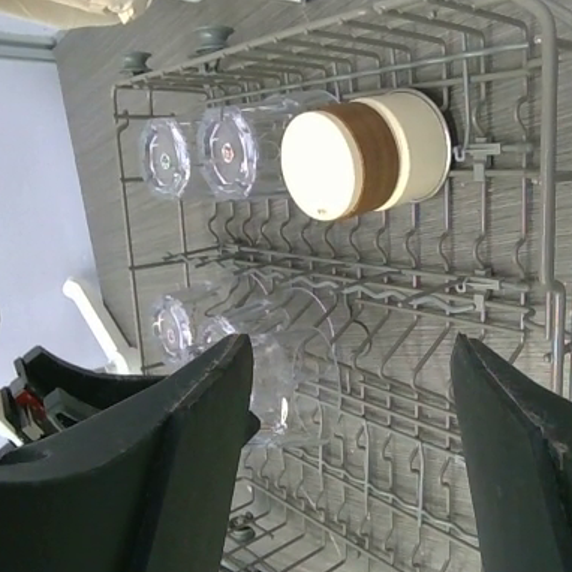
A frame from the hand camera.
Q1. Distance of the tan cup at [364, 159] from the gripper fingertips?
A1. About 197 millimetres.

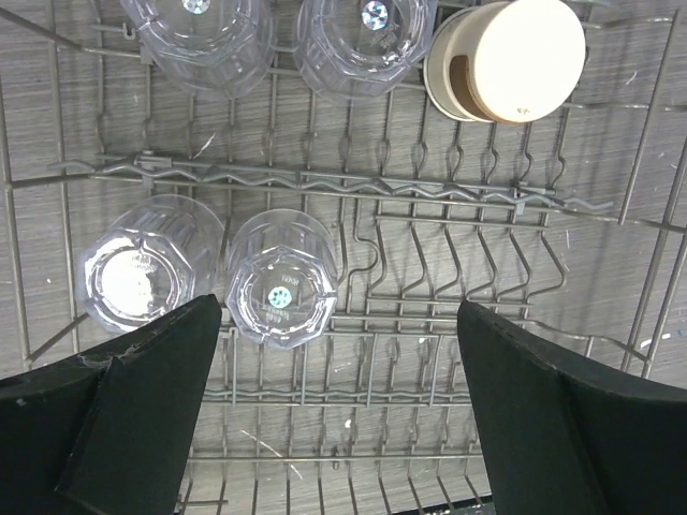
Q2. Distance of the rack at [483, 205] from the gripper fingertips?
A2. About 231 millimetres.

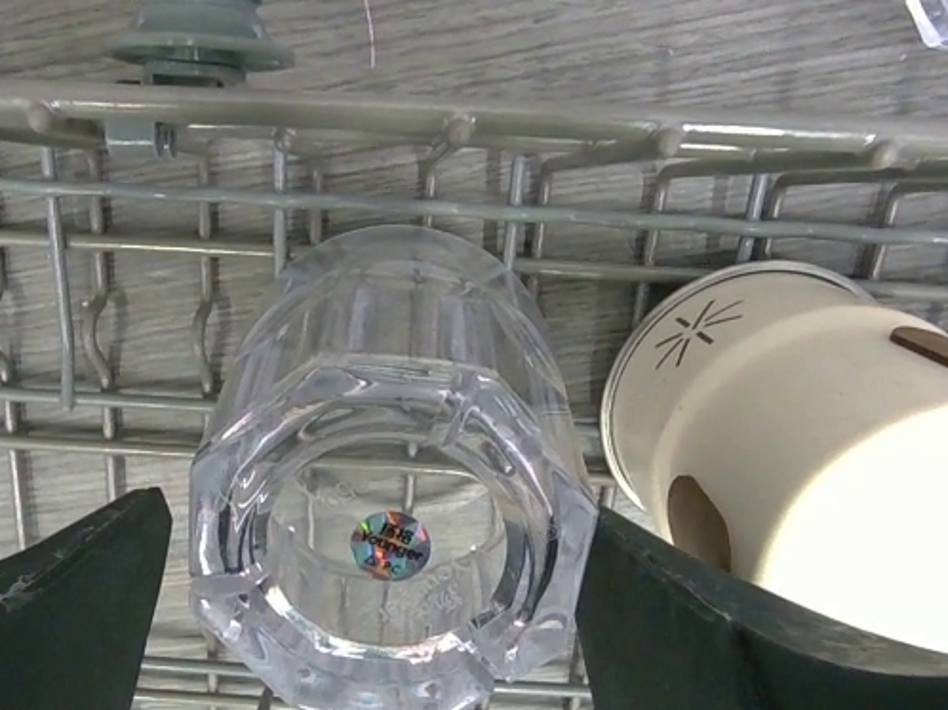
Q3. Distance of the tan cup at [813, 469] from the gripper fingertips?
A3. About 79 millimetres.

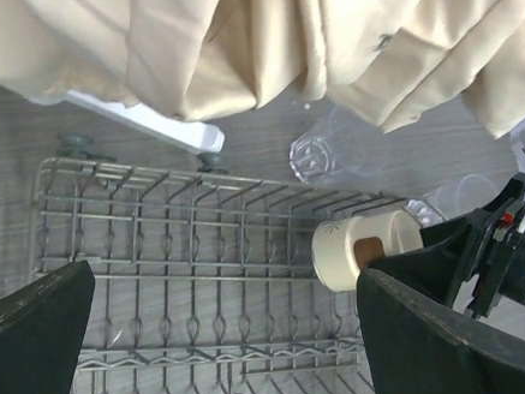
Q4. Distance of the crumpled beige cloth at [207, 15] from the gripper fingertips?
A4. About 77 millimetres.

